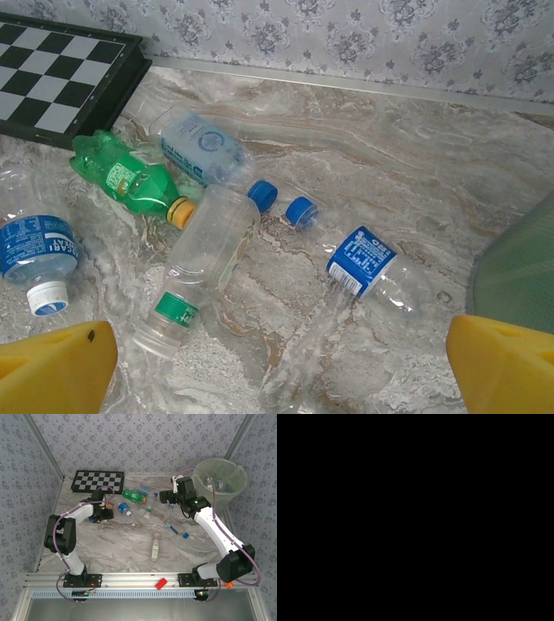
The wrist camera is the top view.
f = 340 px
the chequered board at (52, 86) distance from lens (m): 0.43
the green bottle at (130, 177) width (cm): 5
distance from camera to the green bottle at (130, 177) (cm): 34
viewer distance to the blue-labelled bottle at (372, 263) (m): 0.30
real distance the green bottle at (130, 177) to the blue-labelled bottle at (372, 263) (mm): 251
